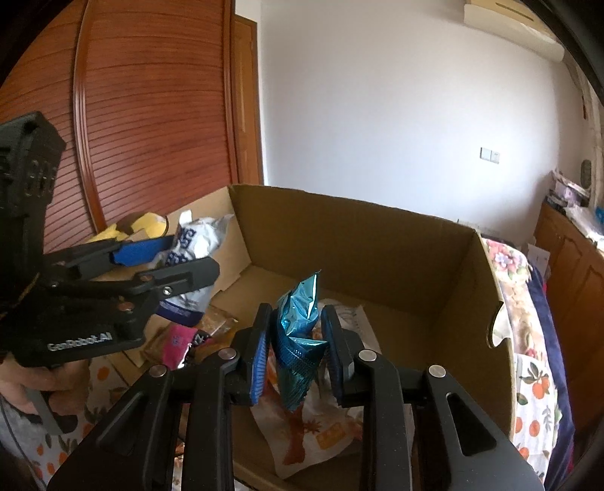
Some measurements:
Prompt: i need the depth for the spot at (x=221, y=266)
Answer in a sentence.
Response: The camera sees the spot at (x=221, y=266) at a depth of 30.1 cm.

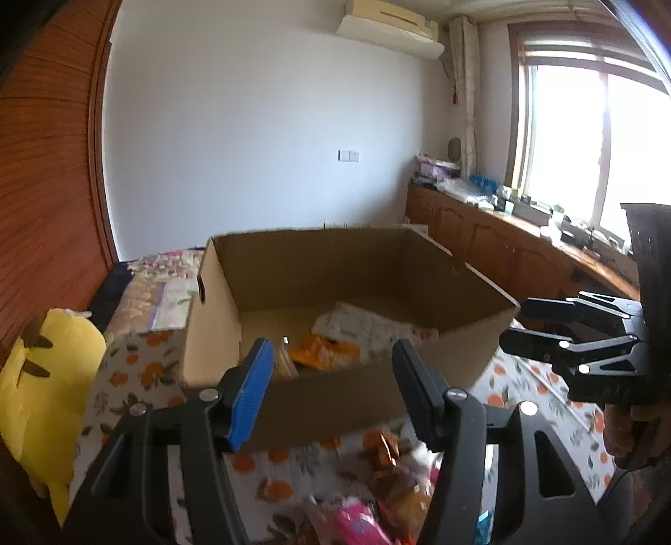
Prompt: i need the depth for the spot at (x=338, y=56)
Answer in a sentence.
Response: The camera sees the spot at (x=338, y=56) at a depth of 139.8 cm.

